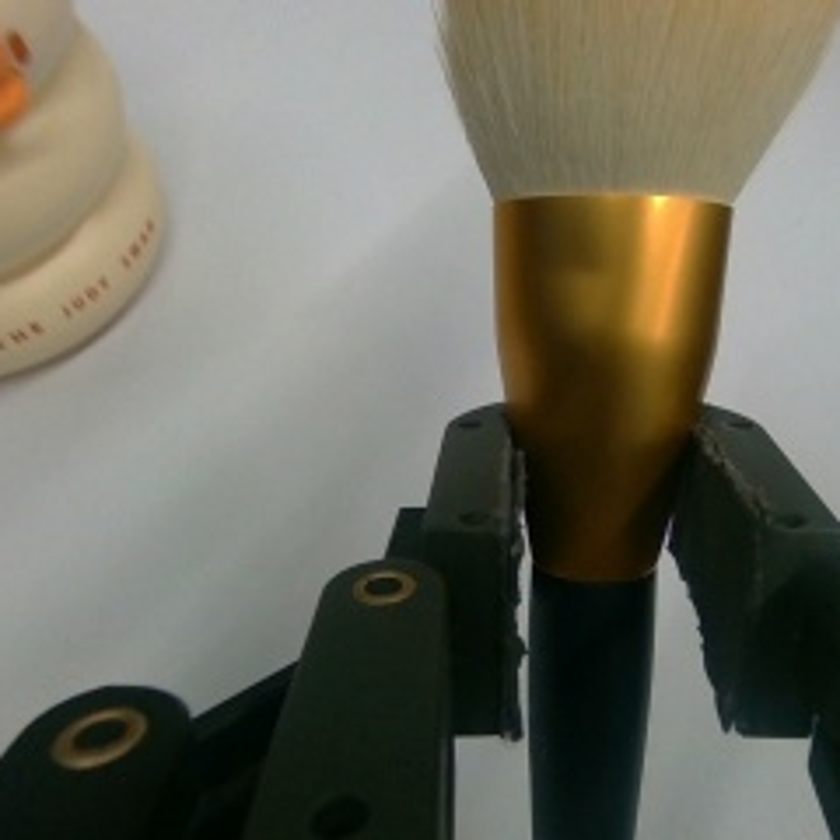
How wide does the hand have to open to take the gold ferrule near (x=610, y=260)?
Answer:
2.4 cm
